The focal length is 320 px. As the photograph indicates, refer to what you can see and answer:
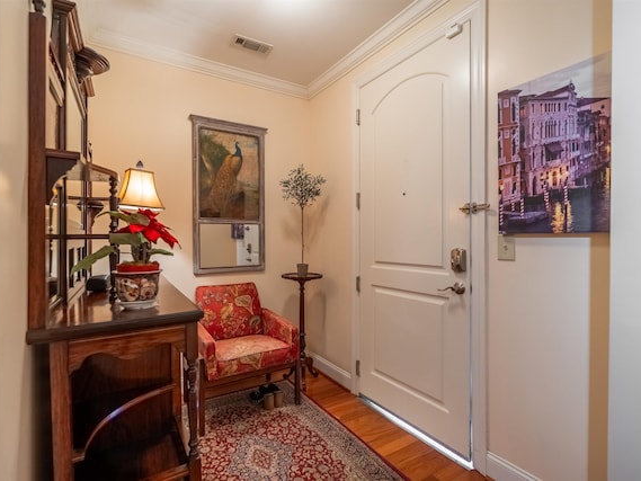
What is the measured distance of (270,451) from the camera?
181 centimetres

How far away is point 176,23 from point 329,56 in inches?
45.5

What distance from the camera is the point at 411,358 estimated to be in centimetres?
210

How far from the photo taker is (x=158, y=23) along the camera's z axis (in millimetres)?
2155

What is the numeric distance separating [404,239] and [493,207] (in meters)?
0.61

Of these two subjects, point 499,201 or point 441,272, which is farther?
point 441,272

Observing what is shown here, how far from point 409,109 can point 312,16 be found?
2.92ft

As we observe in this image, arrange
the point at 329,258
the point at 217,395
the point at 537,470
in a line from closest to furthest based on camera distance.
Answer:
1. the point at 537,470
2. the point at 217,395
3. the point at 329,258

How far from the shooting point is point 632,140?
3.60ft

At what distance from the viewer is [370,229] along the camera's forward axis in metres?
2.43

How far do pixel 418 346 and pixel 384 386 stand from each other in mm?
467

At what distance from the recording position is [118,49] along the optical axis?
231cm

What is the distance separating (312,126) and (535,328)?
8.20ft

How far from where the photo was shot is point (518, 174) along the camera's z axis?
1551mm

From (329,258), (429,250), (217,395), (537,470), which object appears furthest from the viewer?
(329,258)

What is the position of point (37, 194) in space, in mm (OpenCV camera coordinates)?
(-829, -136, 906)

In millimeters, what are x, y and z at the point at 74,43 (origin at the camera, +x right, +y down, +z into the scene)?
(-1088, -873, 1375)

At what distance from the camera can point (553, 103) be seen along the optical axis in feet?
4.69

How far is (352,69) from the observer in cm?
261

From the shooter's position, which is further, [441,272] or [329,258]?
[329,258]

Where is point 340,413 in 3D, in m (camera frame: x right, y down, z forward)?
(0.14, 1.22, 2.26)

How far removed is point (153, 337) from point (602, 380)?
1.72 metres

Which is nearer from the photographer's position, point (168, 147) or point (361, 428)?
point (361, 428)
